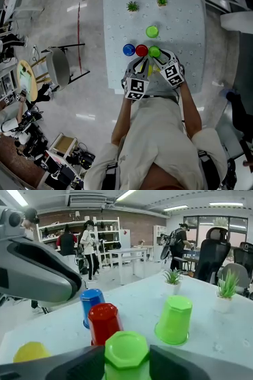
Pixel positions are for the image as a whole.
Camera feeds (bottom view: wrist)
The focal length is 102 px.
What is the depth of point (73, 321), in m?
0.25
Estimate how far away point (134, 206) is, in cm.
386.2
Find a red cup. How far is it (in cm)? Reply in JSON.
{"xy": [105, 323], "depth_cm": 14.2}
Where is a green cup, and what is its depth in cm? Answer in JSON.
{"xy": [128, 362], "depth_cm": 8.7}
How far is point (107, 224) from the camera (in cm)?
360.4
